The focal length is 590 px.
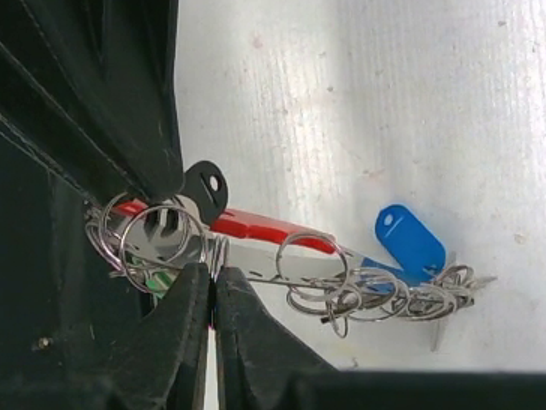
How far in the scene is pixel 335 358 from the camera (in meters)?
0.325

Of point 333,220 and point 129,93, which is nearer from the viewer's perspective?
point 129,93

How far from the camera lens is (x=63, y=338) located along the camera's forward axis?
1.258 feet

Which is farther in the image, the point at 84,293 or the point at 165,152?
the point at 84,293

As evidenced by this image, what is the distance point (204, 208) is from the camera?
0.553ft

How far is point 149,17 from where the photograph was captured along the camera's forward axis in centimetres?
14.4

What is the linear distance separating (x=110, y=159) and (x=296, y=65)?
0.212m

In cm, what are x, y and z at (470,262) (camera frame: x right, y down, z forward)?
(9.8, 2.8, 30.3)

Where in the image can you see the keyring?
(257, 224)

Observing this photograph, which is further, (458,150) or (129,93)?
(458,150)

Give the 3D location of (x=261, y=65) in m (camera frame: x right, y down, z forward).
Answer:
(-0.007, -0.080, 0.339)

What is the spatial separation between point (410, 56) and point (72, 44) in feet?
0.749

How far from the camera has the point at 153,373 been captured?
7.9 centimetres

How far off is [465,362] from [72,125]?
243 millimetres

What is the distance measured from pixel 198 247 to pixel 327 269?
0.069m

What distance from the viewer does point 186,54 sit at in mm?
354

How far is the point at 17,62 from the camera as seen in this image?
116 millimetres

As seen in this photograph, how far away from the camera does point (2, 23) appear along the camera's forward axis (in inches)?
4.27
